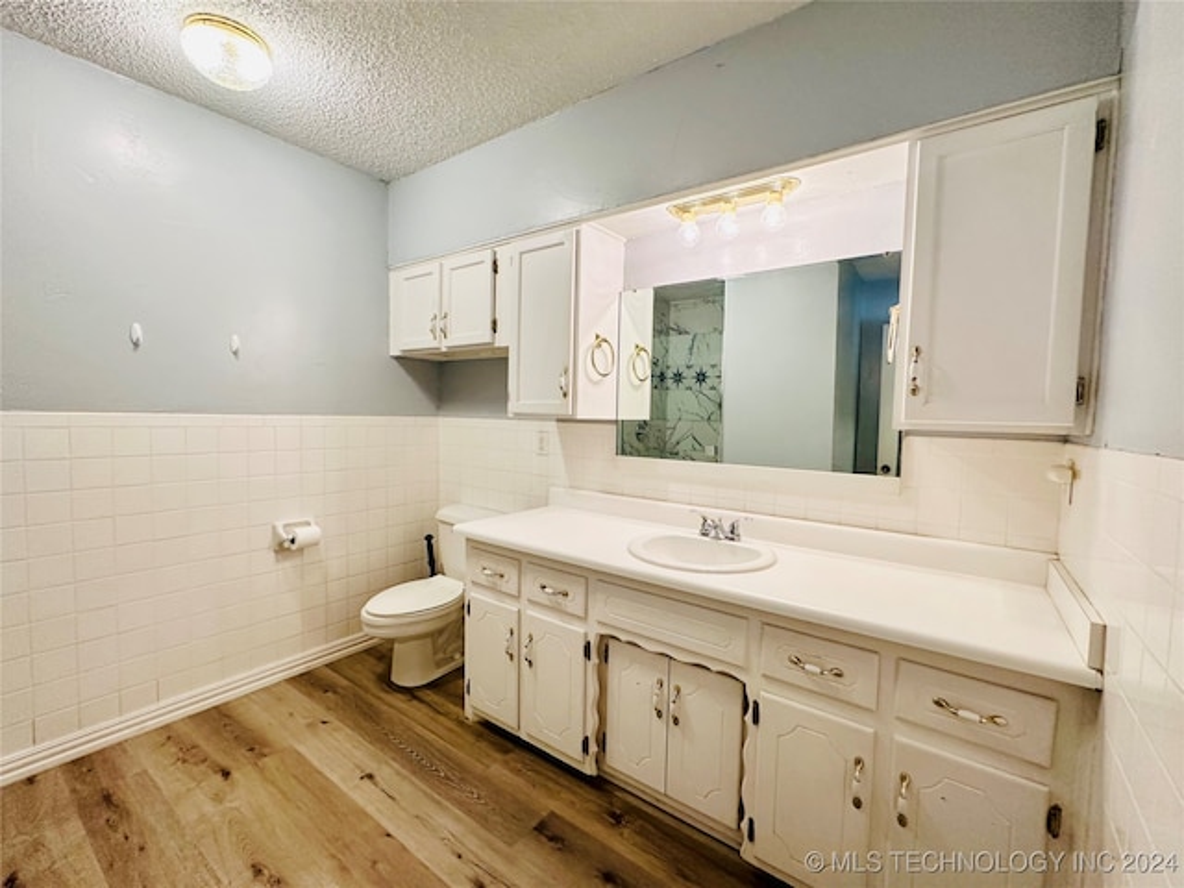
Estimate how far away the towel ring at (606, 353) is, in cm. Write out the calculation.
Endpoints: (601, 334), (597, 380)
Actual size ≈ 19.7 cm
Apparent size = √((601 − 597)² + (380 − 334)²) = 46 px
Focal length ≈ 480 px
Depth = focal length × actual size / apparent size = 480 × 19.7 / 46 = 205.6 cm
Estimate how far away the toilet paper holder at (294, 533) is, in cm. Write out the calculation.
Endpoints: (273, 538), (321, 532)
Actual size ≈ 23.4 cm
Apparent size = √((321 − 273)² + (538 − 532)²) = 48 px
Depth = focal length × actual size / apparent size = 480 × 23.4 / 48 = 234.0 cm
